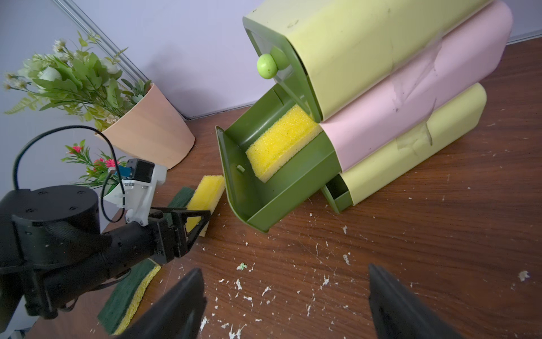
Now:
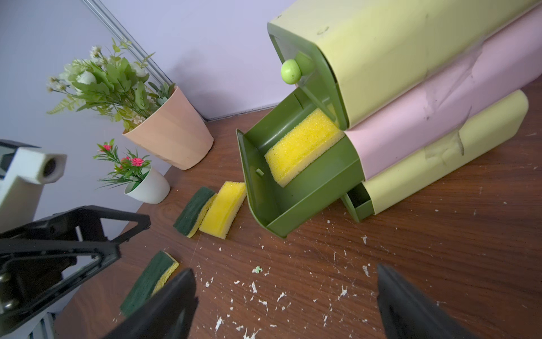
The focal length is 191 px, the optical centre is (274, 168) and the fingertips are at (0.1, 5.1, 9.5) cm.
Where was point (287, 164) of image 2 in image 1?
[268, 160]
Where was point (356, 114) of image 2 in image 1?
[329, 106]
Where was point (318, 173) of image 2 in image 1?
[298, 167]
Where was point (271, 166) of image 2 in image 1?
[252, 162]
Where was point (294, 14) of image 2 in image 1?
[267, 8]
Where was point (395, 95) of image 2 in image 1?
[365, 87]
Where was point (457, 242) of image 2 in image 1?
[428, 226]
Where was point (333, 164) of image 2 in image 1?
[312, 157]
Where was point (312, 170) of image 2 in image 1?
[293, 164]
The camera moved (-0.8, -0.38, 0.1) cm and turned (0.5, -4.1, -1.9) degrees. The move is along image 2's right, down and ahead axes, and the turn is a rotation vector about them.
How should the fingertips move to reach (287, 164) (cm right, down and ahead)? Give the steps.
Same point in image 1: (268, 160)
Lens distortion: small
Without the rotation = (268, 160) rotated by (-0.5, 4.1, 1.9) degrees = (282, 162)
Disparity in x = 282 - 287 = -5 px, too small to triangulate
Depth by eye ≈ 28.7 cm
Right of the camera = (x - centre x) · depth / focal length = (287 - 274) · 28.7 / 191 = 2.0 cm
Down from the camera = (y - centre y) · depth / focal length = (164 - 168) · 28.7 / 191 = -0.6 cm
From the fingertips = (right, down, depth) - fingertips = (2.0, -0.6, 28.7) - (0.1, 5.1, 9.5) = (1.9, -5.7, 19.2) cm
If I closed now, would that point be between the fingertips? no
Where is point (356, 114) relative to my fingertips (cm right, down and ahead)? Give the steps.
Same point in image 1: (329, 106)
Lens distortion: small
Without the rotation = (329, 106) rotated by (-0.5, 4.1, 1.9) degrees = (346, 108)
Disparity in x = 346 - 356 = -10 px
Pixels from centre = 346 - 274 = 72 px
Depth = (focal length · move right - pixels from centre · move ahead) / disparity = (191 · (-0.8) - 72 · 0.1) / (-10) = (-152.8 - 7.2) / (-10) = -160 / (-10) = 16.0 cm
Right of the camera ≈ 6.9 cm
Down from the camera ≈ -4.2 cm
From the fingertips = (right, down, depth) - fingertips = (6.9, -4.2, 16.0) - (0.1, 5.1, 9.5) = (6.8, -9.3, 6.5) cm
If I closed now, would that point be between the fingertips? no
